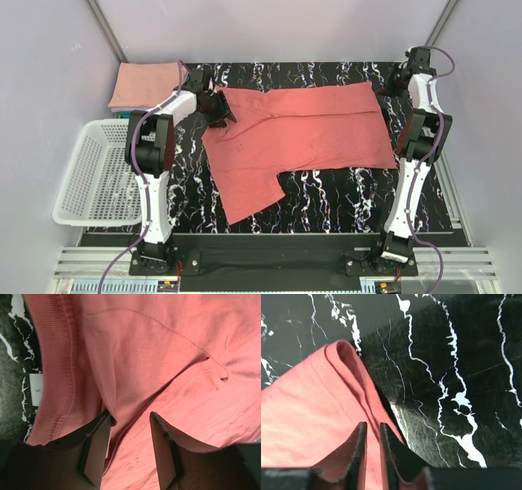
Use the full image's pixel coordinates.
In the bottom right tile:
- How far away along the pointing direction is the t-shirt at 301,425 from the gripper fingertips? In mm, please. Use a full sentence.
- The forward distance from the fingertips along the gripper's pointing direction to the t-shirt at 301,425 is 32 millimeters.
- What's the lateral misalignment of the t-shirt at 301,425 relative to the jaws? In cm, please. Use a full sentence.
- The sideways correction needed to align the end effector with the t-shirt at 301,425 is 6.3 centimeters to the left.
